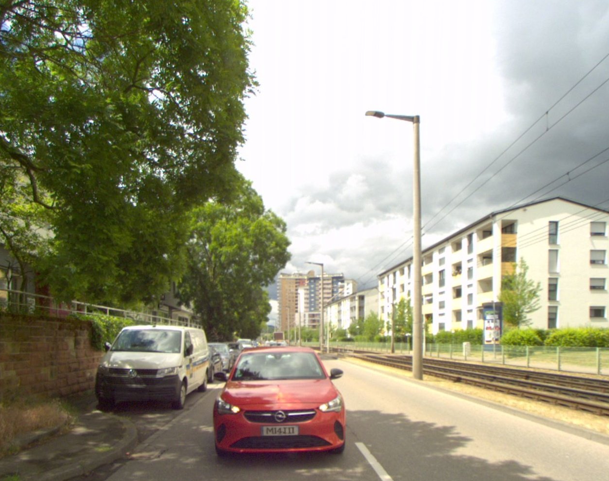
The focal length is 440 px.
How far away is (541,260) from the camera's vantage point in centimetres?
4453

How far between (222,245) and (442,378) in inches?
699

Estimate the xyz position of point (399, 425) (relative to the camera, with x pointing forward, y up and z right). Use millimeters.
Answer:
(7864, -3432, 1755)

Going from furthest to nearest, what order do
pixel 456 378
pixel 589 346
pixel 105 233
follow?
1. pixel 589 346
2. pixel 456 378
3. pixel 105 233

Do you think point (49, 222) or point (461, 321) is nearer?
point (49, 222)

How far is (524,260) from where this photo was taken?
38.0 m

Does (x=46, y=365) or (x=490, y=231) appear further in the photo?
(x=490, y=231)

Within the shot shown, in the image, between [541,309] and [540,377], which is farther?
[541,309]

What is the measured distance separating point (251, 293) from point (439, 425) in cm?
2861

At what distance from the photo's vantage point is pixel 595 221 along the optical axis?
151 ft

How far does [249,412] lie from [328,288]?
43484 mm

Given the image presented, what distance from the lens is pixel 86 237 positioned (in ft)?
15.8

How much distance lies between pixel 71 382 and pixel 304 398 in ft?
23.2

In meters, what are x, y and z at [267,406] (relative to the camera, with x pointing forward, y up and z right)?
(5.09, -2.00, -0.46)

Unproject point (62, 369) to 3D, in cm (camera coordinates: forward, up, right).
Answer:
(935, -285, -549)

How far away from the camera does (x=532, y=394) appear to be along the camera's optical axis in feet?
44.4

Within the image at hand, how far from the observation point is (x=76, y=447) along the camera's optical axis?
574cm

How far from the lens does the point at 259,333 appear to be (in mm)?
68171

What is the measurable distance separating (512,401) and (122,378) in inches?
388

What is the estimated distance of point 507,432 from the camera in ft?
23.9

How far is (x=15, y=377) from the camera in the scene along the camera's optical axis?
763 cm

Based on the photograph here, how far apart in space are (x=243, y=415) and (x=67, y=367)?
669 cm

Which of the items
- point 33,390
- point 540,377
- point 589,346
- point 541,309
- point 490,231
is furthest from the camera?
point 490,231
